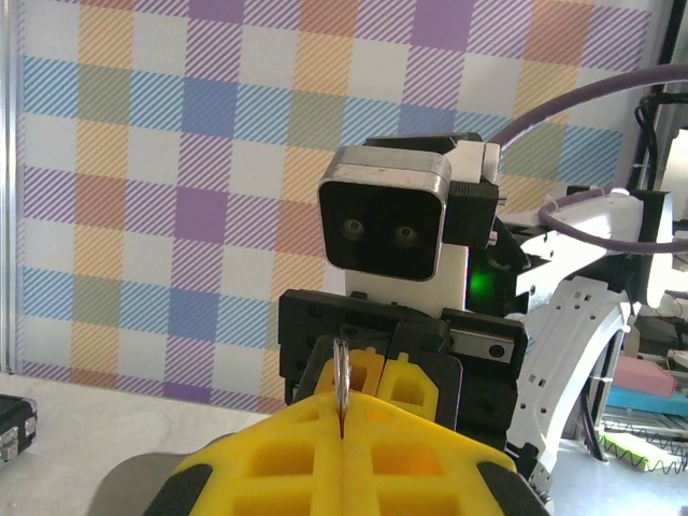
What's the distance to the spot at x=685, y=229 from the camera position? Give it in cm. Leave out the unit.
49.1
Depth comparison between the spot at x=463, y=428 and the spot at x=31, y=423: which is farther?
spot at x=31, y=423
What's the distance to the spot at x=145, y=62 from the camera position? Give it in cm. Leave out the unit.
67.1
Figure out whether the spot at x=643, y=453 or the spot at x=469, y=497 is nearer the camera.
spot at x=469, y=497
